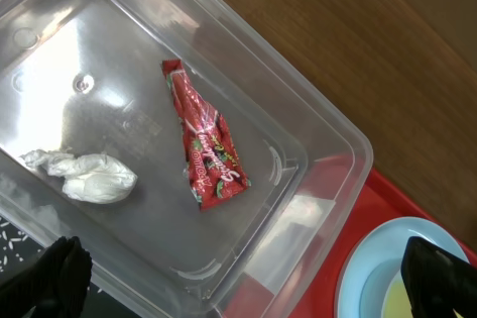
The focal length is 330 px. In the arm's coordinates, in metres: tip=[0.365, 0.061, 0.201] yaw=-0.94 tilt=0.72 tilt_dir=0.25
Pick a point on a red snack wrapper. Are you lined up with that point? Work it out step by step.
Red snack wrapper: pixel (218, 177)
Where the gripper would land if it went straight down: (171, 221)
Error right in the image ≈ 0.038 m
Error up in the image ≈ 0.039 m
Image right, in the arm's axes = (cos(yaw), sin(yaw)) = (cos(-0.94), sin(-0.94)) = (0.590, -0.808)
Image up, in the arm's axes = (-sin(yaw), cos(yaw)) = (0.808, 0.590)
Move = error right × image right + error up × image up = 0.038 × (0.590, -0.808) + 0.039 × (0.808, 0.590) = (0.054, -0.008) m
Goal = tip + move = (0.365, 0.061) + (0.054, -0.008) = (0.419, 0.053) m
Length of the move = √(0.054² + (-0.008)²) = 0.055 m
Lined up (within 0.02 m)? 0.055 ≥ 0.02, so no
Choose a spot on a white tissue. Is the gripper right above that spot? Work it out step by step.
White tissue: pixel (99, 179)
Where the gripper would land if it went straight down: (171, 221)
Error right in the image ≈ -0.059 m
Error up in the image ≈ 0.032 m
Image right, in the arm's axes = (cos(yaw), sin(yaw)) = (cos(-0.94), sin(-0.94)) = (0.590, -0.808)
Image up, in the arm's axes = (-sin(yaw), cos(yaw)) = (0.808, 0.590)
Move = error right × image right + error up × image up = -0.059 × (0.590, -0.808) + 0.032 × (0.808, 0.590) = (-0.009, 0.067) m
Goal = tip + move = (0.365, 0.061) + (-0.009, 0.067) = (0.356, 0.128) m
Length of the move = √((-0.009)² + 0.067²) = 0.068 m
Lined up (within 0.02 m)? 0.068 ≥ 0.02, so no
